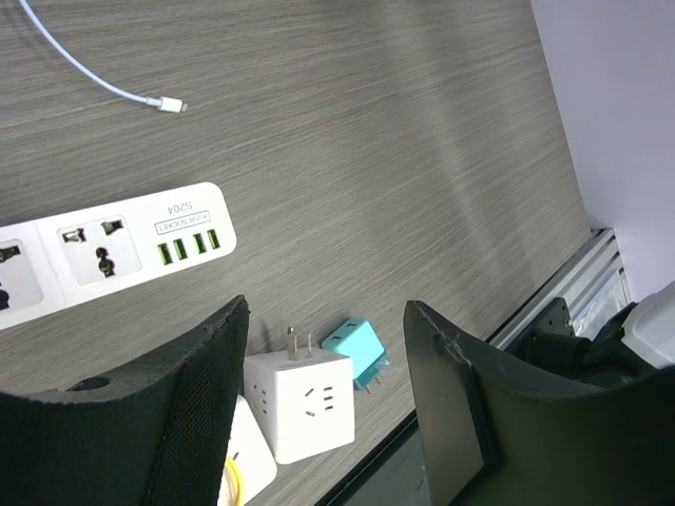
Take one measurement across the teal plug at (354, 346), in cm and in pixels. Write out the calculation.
Real size ≈ 4.8 cm
Opposite edges: (339, 328), (377, 373)
Size in the image = sqrt((377 - 339)^2 + (373 - 328)^2) = 59 px
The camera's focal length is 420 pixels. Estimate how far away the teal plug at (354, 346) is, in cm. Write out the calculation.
Depth = focal length * real size / size in the image = 420 * 4.8 / 59 = 34.2 cm
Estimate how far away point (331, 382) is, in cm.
27.6
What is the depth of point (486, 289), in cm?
47.5
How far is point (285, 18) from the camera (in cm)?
33.8
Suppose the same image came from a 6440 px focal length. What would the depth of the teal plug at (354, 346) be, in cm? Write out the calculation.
Depth = focal length * real size / size in the image = 6440 * 4.8 / 59 = 523.9 cm
